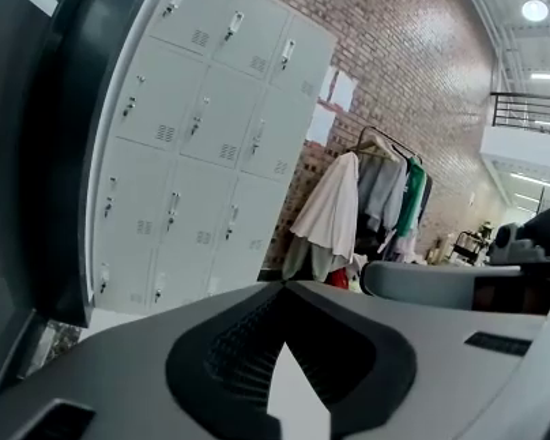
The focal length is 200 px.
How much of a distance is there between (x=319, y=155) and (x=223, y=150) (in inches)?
36.72

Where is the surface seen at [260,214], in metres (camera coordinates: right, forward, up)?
(-0.076, 1.090, 0.028)

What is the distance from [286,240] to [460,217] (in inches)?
178.76

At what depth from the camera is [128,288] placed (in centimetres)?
97.3

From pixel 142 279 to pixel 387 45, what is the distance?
2.700 meters

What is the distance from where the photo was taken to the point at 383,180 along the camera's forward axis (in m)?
1.468

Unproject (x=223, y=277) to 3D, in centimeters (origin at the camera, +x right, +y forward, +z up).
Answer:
(-28.6, 116.5, -32.8)

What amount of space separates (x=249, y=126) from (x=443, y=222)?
410.0cm

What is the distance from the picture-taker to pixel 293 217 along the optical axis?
171.8 cm

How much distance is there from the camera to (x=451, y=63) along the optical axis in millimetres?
1855

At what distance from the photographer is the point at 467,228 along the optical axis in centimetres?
432.8

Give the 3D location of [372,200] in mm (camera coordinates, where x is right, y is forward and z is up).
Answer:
(764, 1514, 131)

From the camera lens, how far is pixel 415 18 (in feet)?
4.415

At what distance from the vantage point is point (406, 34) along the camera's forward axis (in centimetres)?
139.4

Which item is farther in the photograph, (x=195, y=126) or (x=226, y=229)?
(x=226, y=229)

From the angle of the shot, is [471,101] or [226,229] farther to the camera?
[471,101]

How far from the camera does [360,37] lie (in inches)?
49.15

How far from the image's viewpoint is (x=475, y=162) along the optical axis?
327.4 cm

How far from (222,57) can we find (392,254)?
2.263 metres

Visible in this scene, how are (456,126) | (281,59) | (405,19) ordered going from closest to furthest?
(281,59) → (405,19) → (456,126)

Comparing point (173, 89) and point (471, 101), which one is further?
point (471, 101)

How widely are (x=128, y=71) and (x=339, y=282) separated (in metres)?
1.788

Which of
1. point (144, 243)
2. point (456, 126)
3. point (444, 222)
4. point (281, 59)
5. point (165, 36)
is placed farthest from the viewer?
point (444, 222)
